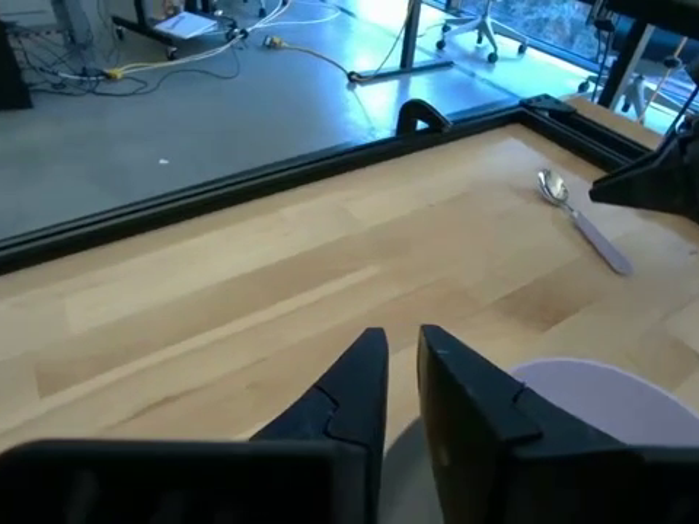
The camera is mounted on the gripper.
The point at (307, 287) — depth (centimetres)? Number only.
40.0
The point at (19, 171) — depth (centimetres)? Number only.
190.2
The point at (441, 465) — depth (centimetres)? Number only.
8.4
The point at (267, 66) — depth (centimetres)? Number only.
289.7
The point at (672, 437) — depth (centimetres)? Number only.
25.3
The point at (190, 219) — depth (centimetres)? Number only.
46.1
